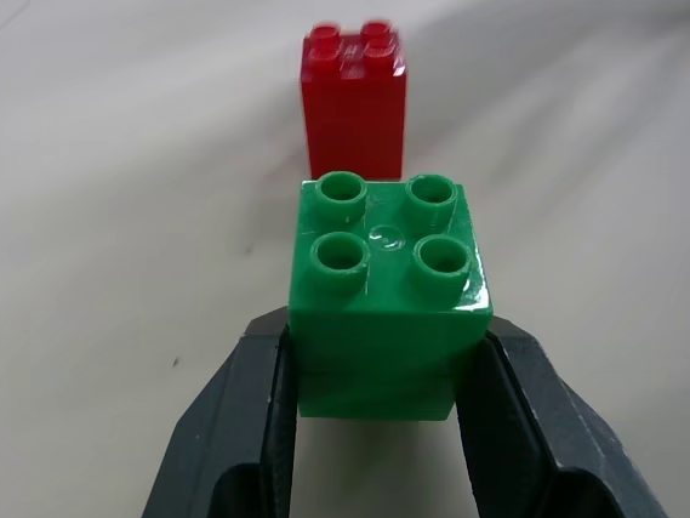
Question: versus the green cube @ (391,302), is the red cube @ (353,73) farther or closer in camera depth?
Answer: farther

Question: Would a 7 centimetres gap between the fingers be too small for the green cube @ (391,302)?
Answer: no

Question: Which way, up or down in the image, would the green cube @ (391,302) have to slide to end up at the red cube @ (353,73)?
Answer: up

